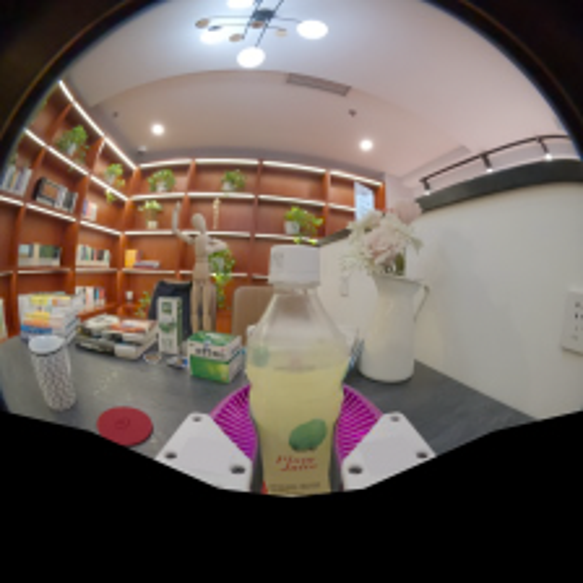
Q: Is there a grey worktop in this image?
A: yes
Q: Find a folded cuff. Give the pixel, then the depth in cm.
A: I don't see the folded cuff anywhere in the frame.
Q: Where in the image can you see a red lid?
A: (123, 425)
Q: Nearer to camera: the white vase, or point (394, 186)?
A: the white vase
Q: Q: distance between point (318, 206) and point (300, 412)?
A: 266.4 cm
